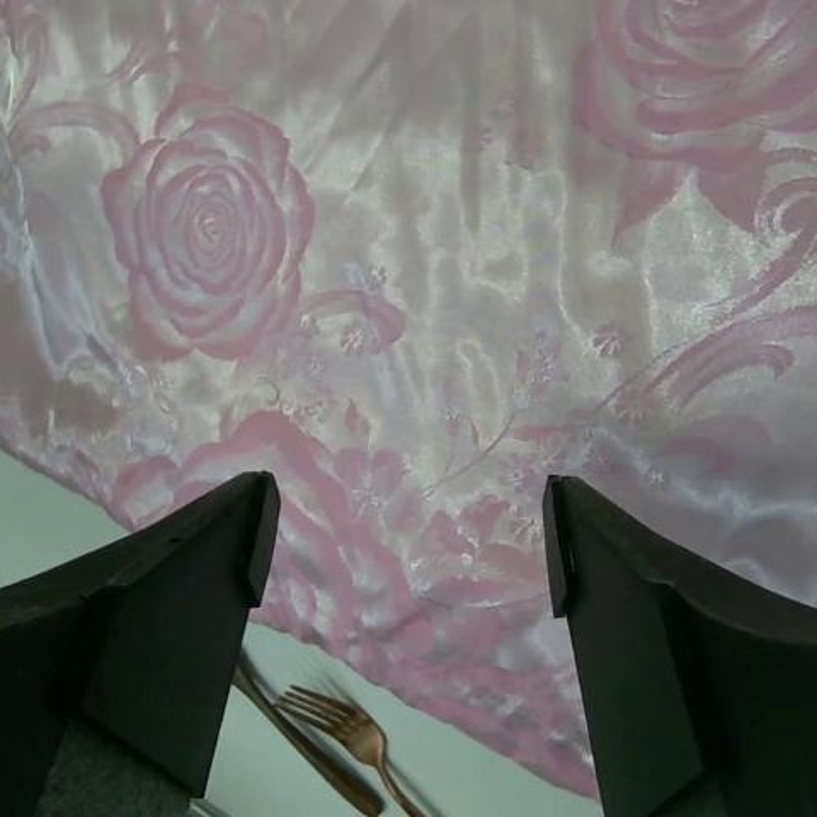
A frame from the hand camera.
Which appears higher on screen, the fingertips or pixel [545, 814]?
In the shot, the fingertips appear higher than pixel [545, 814].
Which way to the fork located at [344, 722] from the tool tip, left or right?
Left!
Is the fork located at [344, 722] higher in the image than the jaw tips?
No.
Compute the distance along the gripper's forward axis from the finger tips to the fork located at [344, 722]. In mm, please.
14 mm from the fingertips.
